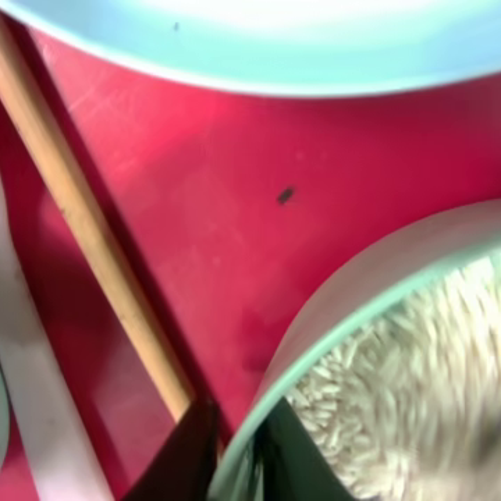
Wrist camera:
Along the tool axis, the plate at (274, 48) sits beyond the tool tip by 0.01 metres.
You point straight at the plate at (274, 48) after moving 0.01 metres to the right and 0.07 metres up.
